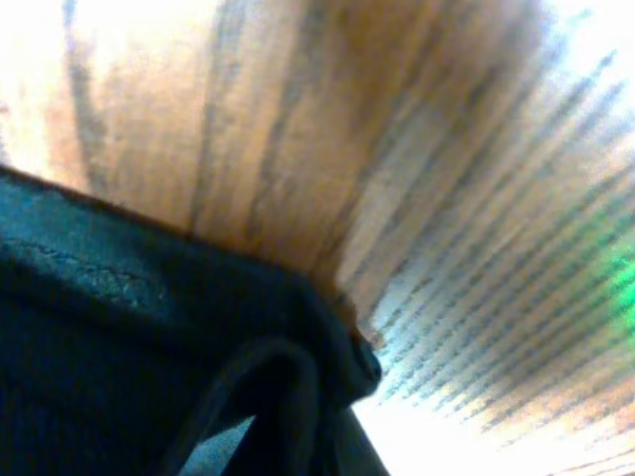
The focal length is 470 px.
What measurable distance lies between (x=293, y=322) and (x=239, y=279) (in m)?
0.01

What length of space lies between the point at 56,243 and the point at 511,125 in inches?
2.78

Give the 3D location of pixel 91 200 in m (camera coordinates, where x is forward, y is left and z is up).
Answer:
(0.070, 0.034, 0.006)

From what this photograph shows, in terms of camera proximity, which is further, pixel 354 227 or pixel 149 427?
pixel 149 427

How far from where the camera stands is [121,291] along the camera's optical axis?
8.1 centimetres

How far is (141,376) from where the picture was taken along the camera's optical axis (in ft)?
0.30

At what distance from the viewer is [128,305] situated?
0.08 m

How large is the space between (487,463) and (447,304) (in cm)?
8.0

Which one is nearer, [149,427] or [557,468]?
[149,427]

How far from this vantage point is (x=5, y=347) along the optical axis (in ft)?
0.30

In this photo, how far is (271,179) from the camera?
0.06 m

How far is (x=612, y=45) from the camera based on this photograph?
1.64 inches

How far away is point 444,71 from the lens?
0.04 metres

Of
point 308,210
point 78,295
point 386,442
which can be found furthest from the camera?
point 386,442

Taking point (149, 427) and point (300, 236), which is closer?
point (300, 236)

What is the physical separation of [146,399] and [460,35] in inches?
3.45

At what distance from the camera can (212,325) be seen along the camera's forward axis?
0.08 metres

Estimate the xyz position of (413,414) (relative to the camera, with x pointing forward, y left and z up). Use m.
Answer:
(0.107, -0.022, -0.040)

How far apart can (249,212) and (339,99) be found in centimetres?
2.1

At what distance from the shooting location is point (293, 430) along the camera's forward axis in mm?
72

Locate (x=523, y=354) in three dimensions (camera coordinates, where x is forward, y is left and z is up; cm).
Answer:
(8.3, -3.6, -2.0)

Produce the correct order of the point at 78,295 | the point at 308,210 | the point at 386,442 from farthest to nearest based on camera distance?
the point at 386,442
the point at 78,295
the point at 308,210
